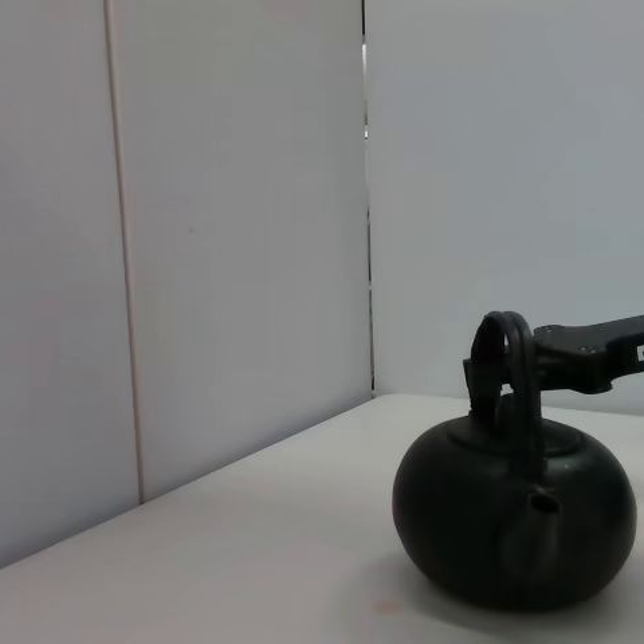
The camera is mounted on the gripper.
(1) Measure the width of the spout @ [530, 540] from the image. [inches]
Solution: Something like 1.1 in.
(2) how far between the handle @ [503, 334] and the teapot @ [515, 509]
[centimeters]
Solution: Straight line: 9.3 cm.
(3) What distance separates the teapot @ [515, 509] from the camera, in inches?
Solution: Roughly 16.3 in.
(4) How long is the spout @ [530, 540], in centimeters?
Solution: I'd guess 4.6 cm.
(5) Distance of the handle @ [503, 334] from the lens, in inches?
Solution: Looks like 17.5 in.
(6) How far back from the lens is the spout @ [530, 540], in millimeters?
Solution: That's 416 mm.
